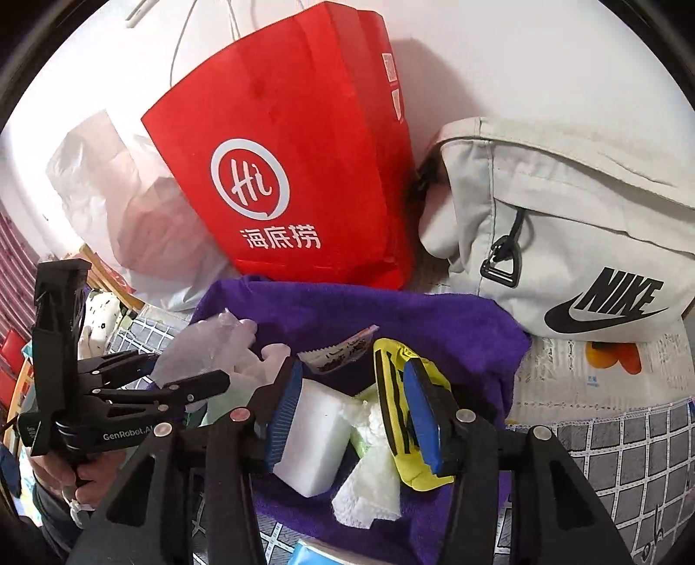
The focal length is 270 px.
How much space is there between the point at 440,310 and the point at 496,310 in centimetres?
4.9

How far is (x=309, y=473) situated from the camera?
0.495 ft

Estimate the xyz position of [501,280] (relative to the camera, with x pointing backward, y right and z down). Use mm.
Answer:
(-188, 118, -12)

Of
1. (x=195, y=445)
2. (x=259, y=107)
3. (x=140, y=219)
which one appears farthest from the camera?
(x=140, y=219)

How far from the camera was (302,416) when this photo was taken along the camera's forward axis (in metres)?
0.169

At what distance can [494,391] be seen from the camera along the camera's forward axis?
165 mm

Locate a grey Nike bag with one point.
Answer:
(565, 244)

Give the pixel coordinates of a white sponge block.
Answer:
[313,448]

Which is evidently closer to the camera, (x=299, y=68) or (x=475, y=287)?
(x=299, y=68)

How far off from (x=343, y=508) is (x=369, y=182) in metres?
0.221

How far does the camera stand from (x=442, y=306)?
223mm

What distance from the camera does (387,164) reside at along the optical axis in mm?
186

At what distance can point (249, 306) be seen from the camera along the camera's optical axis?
0.309m

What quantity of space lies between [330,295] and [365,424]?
0.139m

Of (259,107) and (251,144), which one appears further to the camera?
(251,144)

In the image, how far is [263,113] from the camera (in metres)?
0.151

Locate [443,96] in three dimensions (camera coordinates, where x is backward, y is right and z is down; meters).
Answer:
(-0.201, 0.091, -0.199)

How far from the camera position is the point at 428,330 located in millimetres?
232

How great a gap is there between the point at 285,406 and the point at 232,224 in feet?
0.753
